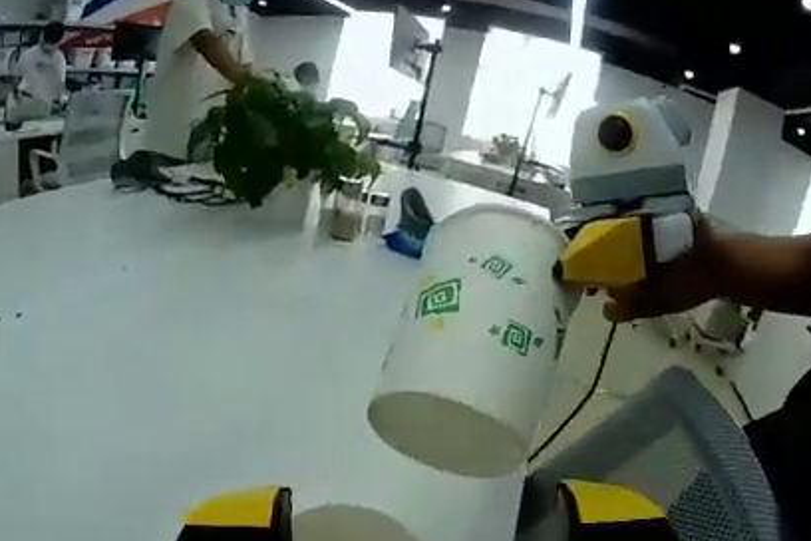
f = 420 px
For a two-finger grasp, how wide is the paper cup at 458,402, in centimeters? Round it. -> 5 cm.
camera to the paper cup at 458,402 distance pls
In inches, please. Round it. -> 5 in.
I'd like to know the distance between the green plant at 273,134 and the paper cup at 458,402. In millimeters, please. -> 708 mm.
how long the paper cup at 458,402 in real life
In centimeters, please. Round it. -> 10 cm.
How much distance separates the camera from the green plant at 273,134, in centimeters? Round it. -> 69 cm.
